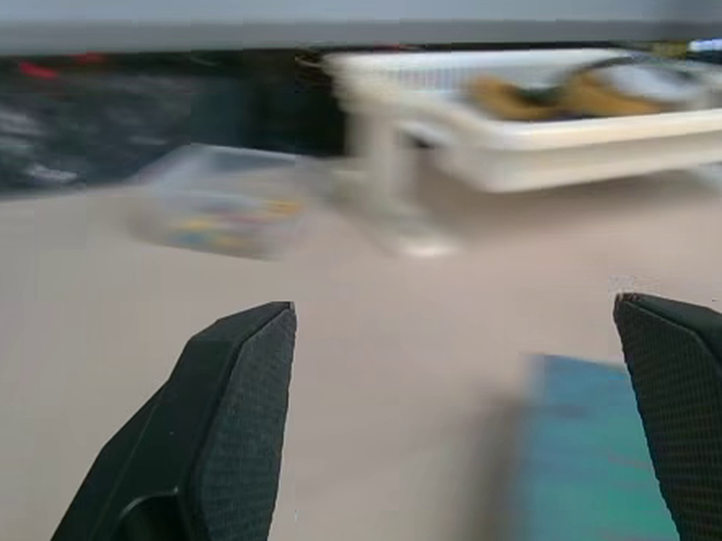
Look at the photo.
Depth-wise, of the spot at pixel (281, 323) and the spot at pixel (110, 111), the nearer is the spot at pixel (281, 323).
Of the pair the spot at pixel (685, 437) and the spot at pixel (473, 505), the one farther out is the spot at pixel (473, 505).
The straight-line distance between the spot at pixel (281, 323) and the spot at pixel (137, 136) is eighty-five centimetres.
